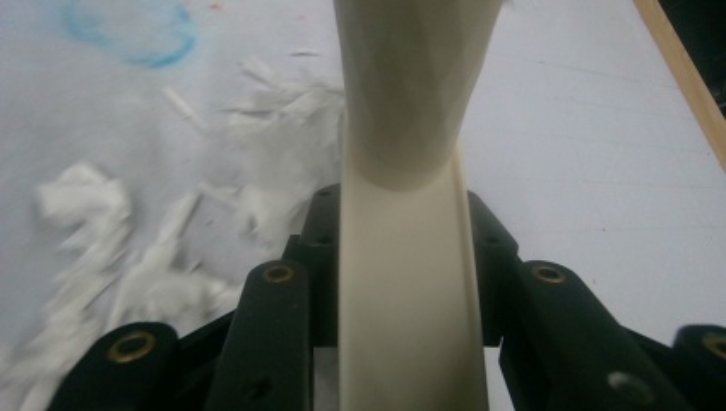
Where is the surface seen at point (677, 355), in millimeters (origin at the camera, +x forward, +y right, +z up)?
(59, 51, -24)

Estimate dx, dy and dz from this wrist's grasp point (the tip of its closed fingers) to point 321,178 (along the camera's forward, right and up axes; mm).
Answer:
(45, -26, 18)

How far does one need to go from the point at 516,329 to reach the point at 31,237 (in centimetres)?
14.2

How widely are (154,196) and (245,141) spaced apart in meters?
0.040

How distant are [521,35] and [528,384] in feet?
0.847

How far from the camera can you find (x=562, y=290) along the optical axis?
0.220ft

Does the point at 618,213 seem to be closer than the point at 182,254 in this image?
No

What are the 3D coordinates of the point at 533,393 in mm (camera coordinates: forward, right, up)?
(61, 28, -31)

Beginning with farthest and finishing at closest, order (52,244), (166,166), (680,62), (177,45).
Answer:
1. (680,62)
2. (177,45)
3. (166,166)
4. (52,244)

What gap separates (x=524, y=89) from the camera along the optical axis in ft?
0.767

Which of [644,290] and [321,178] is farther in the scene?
[644,290]

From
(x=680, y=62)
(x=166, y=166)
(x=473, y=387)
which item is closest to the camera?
(x=473, y=387)

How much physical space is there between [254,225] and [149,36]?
0.096m

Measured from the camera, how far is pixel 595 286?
0.190 meters

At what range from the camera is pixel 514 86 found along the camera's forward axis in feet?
0.760

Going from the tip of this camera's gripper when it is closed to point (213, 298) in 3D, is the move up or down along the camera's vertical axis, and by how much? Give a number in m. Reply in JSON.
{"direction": "down", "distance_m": 0.025}

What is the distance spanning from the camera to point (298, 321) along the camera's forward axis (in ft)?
0.197

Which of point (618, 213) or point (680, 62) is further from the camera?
point (680, 62)

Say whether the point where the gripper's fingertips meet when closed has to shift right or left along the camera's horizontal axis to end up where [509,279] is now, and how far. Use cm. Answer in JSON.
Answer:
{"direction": "right", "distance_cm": 2.1}

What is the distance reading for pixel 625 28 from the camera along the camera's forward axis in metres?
0.318

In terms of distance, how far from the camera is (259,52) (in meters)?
0.174

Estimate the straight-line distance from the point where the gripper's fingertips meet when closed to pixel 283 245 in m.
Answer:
0.049

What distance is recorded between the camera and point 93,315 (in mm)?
114

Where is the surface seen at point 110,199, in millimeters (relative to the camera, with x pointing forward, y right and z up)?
(128, -87, 2)

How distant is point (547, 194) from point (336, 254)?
0.163m

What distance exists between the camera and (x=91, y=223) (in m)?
0.123

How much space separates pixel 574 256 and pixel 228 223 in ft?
0.559
